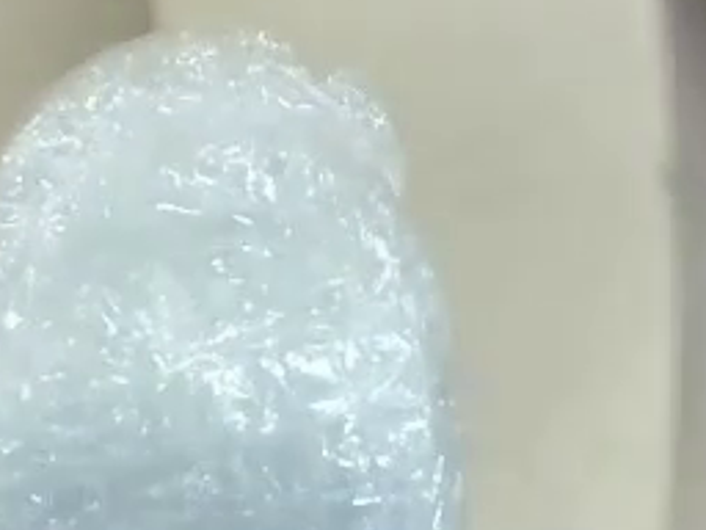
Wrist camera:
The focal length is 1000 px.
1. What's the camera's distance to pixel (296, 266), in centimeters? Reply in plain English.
In this image, the depth of pixel (296, 266) is roughly 9.1 cm.
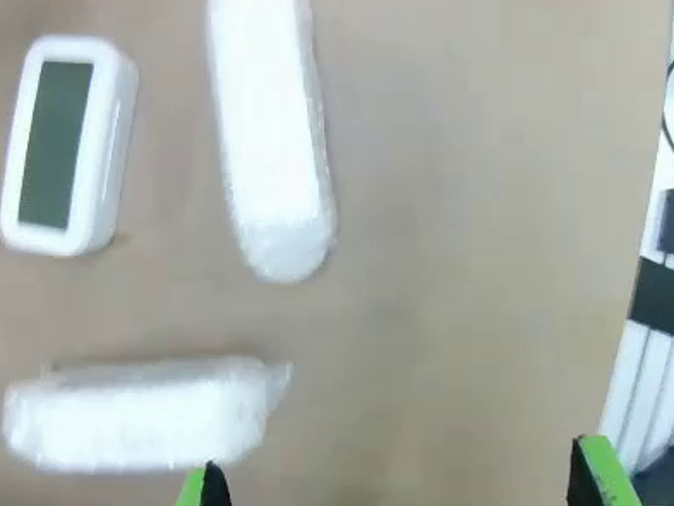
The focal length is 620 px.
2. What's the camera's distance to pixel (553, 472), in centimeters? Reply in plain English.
In this image, the depth of pixel (553, 472) is roughly 41.1 cm.
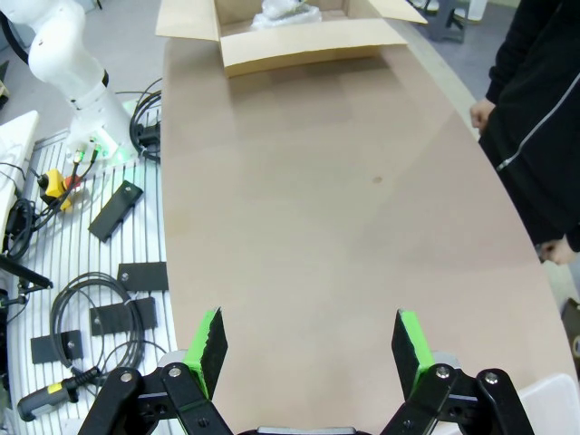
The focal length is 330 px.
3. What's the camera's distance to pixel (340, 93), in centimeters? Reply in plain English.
In this image, the depth of pixel (340, 93) is roughly 62.1 cm.
